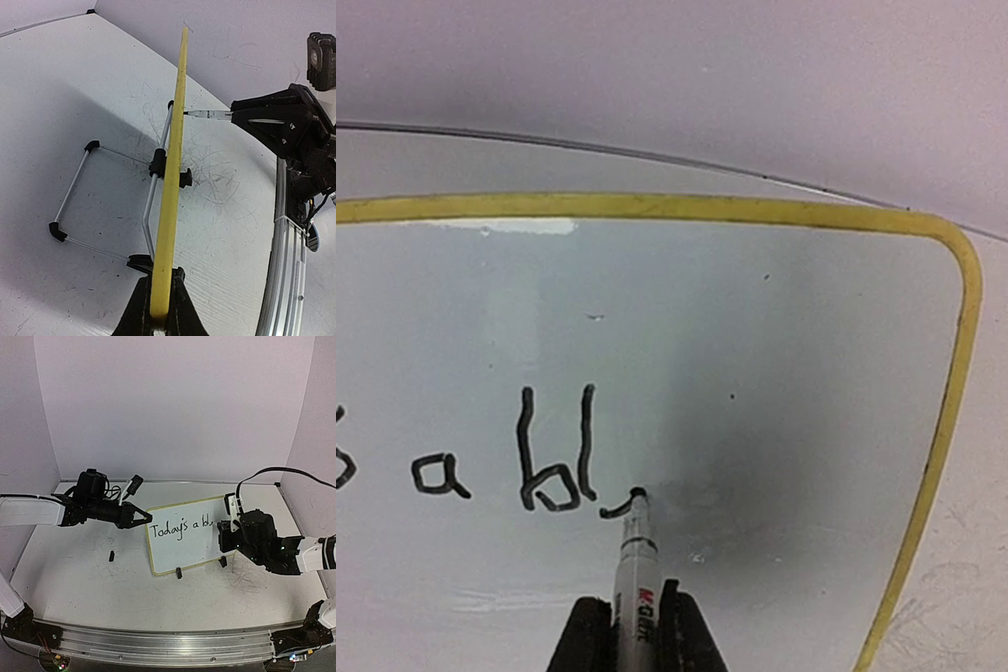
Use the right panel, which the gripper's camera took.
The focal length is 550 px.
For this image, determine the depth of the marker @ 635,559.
0.110 m
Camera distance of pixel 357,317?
0.125 m
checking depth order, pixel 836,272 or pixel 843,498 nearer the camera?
Pixel 836,272
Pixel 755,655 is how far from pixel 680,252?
0.140 m
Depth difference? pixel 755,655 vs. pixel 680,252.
0.044 m
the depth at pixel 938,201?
0.522 m
